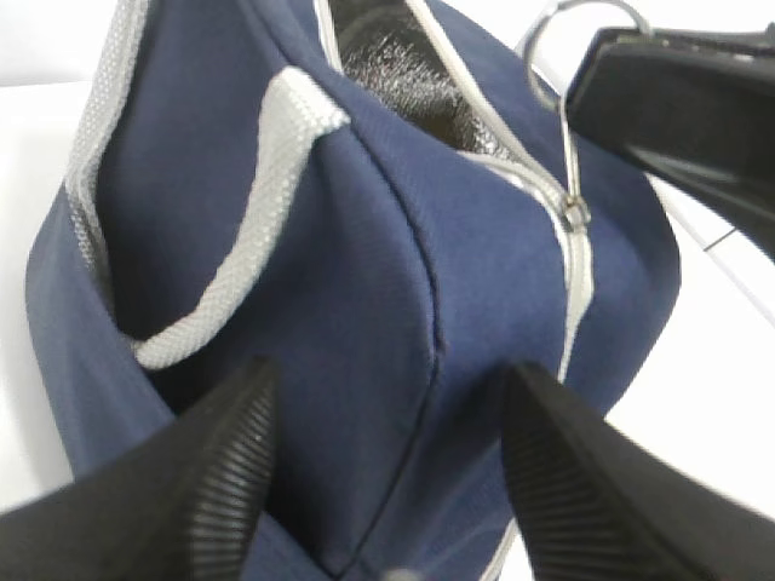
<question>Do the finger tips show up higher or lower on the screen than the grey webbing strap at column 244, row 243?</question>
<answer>The finger tips are lower in the 2D image.</answer>
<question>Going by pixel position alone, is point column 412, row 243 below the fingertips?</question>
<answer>No.</answer>
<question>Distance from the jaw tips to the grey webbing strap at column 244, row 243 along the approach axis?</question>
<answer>The approach depth from the fingertips to the grey webbing strap at column 244, row 243 is about 0.026 m.</answer>
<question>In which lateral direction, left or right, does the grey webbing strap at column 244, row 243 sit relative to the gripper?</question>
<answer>The side of the gripper that the grey webbing strap at column 244, row 243 is on is the left.</answer>
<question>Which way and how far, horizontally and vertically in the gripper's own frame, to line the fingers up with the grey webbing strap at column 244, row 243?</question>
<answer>The in-plane displacement from the gripper axis to the grey webbing strap at column 244, row 243 amounts to 0.035 m to the left and 0.030 m up.</answer>
